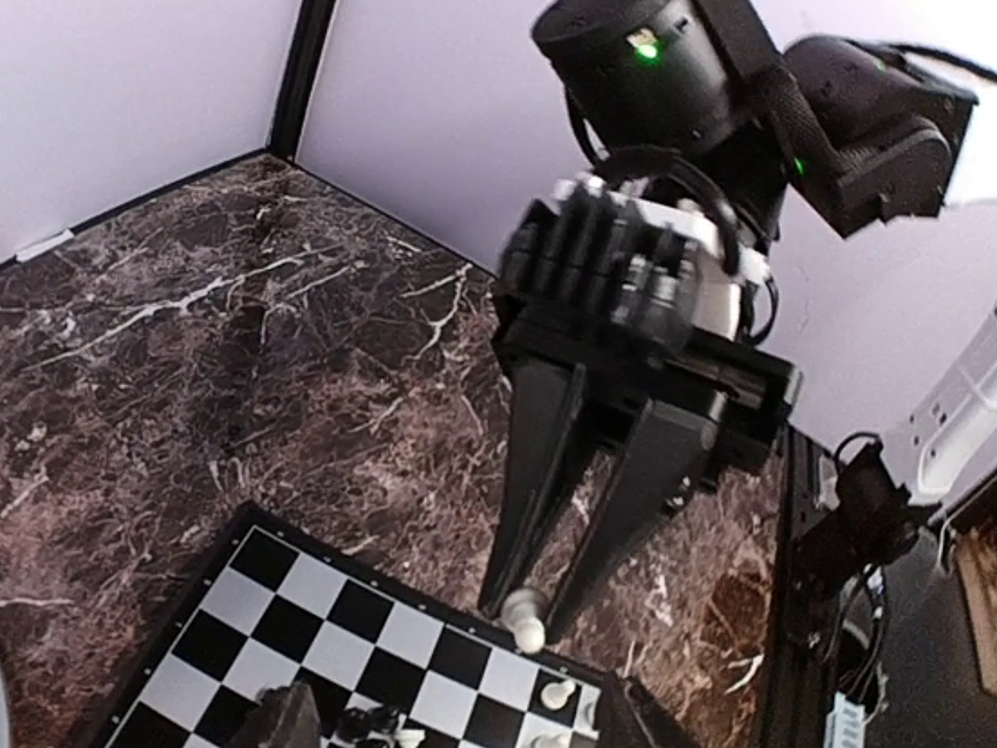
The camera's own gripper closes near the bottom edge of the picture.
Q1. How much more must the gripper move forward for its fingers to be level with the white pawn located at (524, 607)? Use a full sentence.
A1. Ignoring sideways offset, the white pawn located at (524, 607) is ahead of the fingertips along the gripper's pointing direction by 7.3 cm.

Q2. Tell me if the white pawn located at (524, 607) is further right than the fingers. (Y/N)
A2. Y

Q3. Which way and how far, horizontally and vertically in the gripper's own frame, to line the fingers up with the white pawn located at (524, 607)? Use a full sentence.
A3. To center the white pawn located at (524, 607) on the tool axis, the gripper moves 2.2 cm right and 4.7 cm down.

